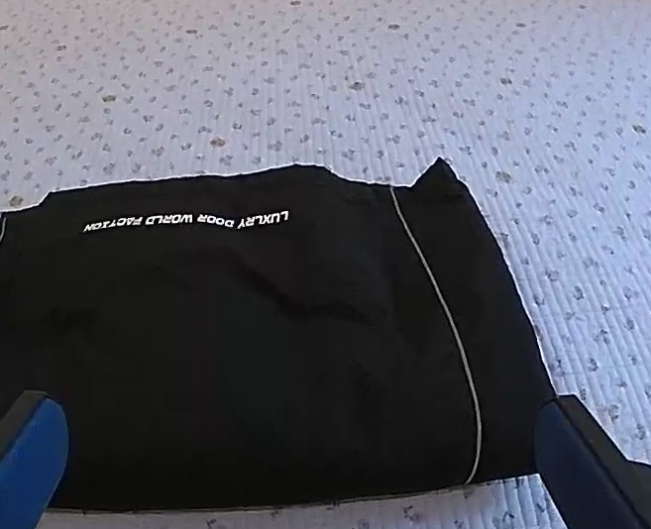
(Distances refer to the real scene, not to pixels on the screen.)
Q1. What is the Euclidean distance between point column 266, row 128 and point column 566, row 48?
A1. 23.7 inches

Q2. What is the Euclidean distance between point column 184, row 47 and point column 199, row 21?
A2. 4.0 inches

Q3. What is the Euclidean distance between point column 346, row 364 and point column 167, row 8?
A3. 36.0 inches

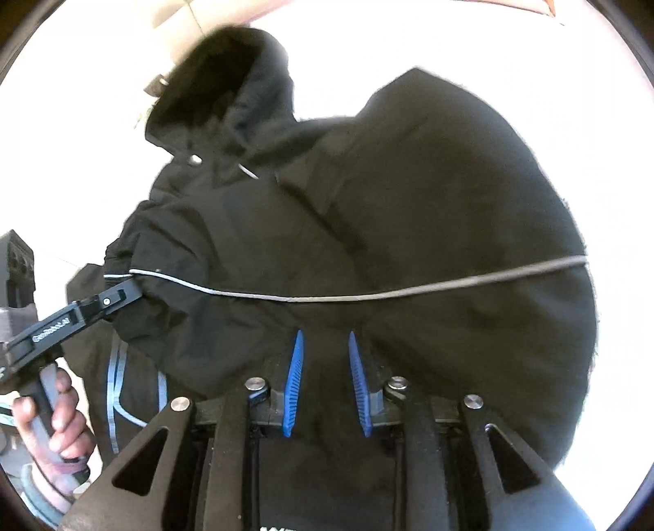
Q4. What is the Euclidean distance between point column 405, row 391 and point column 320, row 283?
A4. 4.6 inches

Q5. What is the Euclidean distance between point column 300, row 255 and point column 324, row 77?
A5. 12.4 inches

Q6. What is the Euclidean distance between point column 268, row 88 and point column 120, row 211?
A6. 16.4 inches

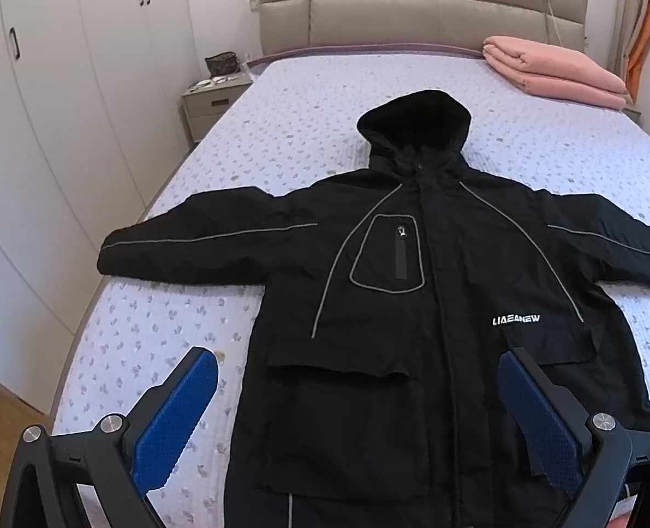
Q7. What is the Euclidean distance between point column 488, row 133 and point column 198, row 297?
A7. 34.1 inches

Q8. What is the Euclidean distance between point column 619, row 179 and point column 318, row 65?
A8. 54.7 inches

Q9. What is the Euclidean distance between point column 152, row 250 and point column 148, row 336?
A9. 6.6 inches

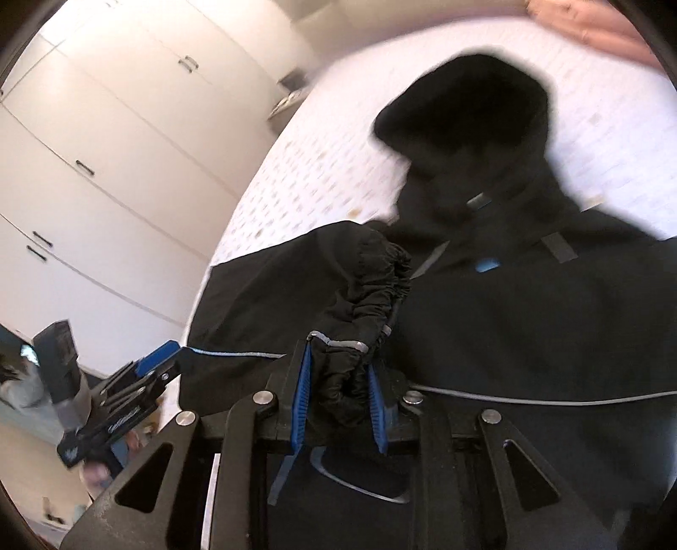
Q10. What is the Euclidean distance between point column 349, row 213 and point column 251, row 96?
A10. 73.0 inches

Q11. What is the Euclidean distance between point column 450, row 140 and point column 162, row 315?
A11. 56.7 inches

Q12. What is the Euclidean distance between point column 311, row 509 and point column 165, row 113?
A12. 72.1 inches

